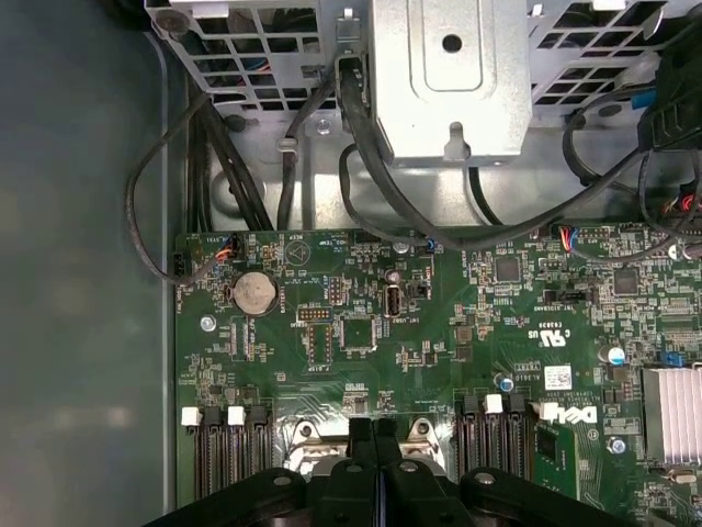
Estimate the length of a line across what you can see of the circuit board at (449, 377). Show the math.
Real span ~ 22.4 cm
Edge pixels: (177, 377), (641, 377)
Span in pixels = 641 - 177 = 464 px
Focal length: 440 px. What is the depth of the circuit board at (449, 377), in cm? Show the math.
Distance = focal length * real span / span in pixels = 440 * 22.4 / 464 = 21.2 cm
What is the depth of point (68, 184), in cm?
13.7
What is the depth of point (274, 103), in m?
0.214
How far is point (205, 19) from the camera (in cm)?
14.6
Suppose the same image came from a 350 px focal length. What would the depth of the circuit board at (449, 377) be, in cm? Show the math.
Distance = focal length * real span / span in pixels = 350 * 22.4 / 464 = 16.9 cm
